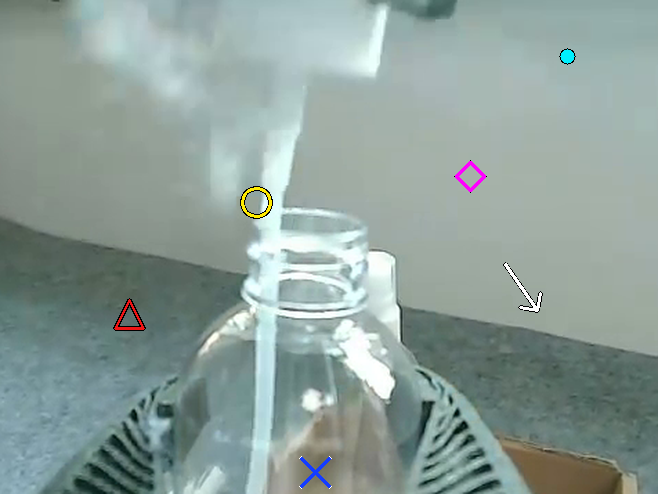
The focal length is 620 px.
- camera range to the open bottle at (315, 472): 96 mm.
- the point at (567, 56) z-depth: 389 mm.
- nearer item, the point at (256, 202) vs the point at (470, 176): The point at (470, 176).
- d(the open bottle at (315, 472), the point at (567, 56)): 362 mm.
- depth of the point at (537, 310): 461 mm.
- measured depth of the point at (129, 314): 506 mm.
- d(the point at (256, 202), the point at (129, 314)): 141 mm.
